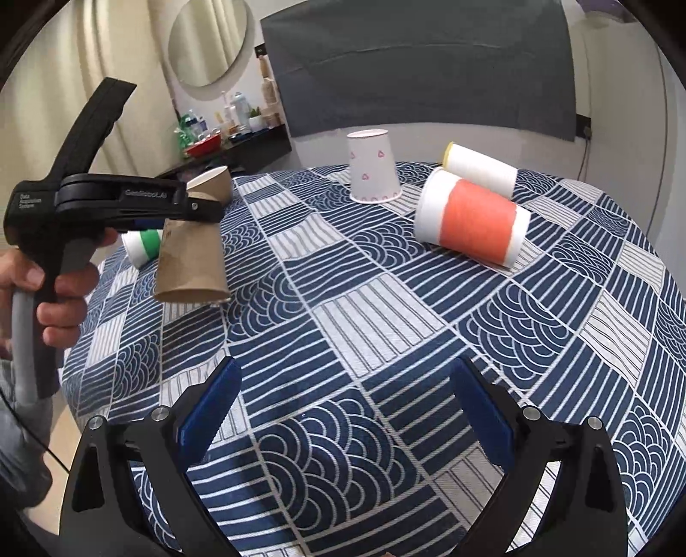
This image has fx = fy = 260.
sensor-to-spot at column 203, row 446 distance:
2.8 inches
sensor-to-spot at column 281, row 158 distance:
41.4 inches
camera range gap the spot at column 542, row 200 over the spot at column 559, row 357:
6.1 inches
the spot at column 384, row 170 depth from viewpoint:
12.2 inches
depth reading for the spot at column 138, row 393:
6.6 inches
